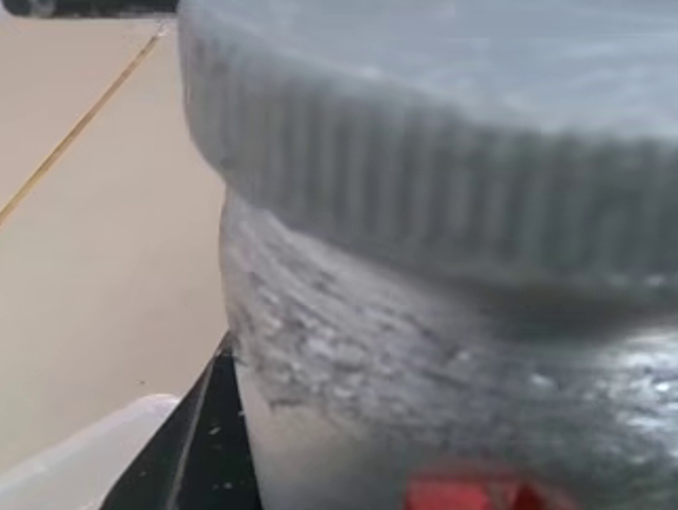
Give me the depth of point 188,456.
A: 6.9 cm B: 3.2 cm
A: 6.9 cm

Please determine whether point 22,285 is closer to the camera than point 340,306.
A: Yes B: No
B: No

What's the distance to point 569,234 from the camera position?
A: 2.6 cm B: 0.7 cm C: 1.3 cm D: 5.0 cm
D: 5.0 cm

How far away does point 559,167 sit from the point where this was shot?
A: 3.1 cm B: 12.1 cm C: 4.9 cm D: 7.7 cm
C: 4.9 cm

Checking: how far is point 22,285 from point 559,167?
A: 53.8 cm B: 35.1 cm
B: 35.1 cm

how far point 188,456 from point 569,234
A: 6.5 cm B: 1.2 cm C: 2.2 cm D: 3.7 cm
D: 3.7 cm

